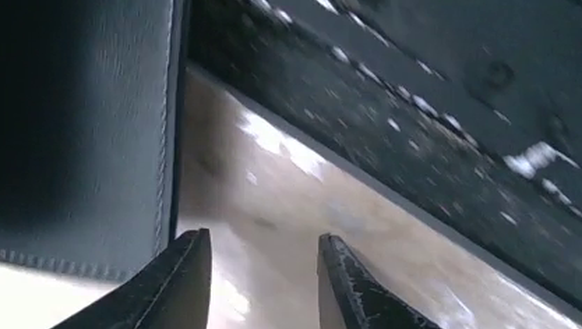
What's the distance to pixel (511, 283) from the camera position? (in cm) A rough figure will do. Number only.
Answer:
15
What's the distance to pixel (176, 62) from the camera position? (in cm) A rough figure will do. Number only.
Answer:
14
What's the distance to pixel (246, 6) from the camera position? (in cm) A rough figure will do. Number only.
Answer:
16
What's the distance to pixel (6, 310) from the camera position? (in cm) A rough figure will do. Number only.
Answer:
18
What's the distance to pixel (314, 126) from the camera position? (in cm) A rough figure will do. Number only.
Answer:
16
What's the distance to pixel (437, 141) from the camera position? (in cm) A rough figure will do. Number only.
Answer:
15
